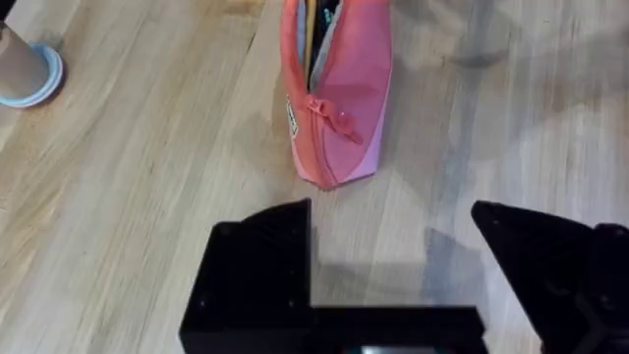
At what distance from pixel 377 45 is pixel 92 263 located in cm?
34.1

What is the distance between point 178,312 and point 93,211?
136mm

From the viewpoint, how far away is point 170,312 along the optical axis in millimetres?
326

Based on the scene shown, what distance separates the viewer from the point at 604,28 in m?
0.375

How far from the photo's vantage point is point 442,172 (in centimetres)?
34.4

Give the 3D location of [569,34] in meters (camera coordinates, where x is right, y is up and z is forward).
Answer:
(0.271, 0.153, 0.376)

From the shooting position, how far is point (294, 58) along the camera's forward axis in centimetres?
29.5

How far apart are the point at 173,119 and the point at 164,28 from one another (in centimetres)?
12.2

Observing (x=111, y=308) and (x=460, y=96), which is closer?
(x=111, y=308)

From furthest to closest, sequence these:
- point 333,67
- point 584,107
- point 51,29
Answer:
1. point 51,29
2. point 584,107
3. point 333,67

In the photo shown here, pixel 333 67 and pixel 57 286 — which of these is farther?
pixel 57 286

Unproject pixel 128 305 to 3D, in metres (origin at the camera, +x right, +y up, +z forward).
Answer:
(-0.169, -0.115, 0.330)

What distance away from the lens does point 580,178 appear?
332mm

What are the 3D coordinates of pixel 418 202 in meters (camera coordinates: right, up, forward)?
(0.100, -0.020, 0.337)

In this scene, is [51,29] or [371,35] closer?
[371,35]

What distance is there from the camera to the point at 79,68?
1.356ft

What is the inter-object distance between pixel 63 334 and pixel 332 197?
278mm

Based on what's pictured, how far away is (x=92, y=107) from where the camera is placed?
0.396m

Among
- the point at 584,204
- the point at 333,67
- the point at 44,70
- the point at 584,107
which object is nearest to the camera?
the point at 333,67

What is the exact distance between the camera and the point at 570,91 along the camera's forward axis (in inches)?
14.08

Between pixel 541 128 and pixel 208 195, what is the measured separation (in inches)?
13.09

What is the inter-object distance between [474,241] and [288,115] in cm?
21.6

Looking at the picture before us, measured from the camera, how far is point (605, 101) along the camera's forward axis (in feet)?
1.154
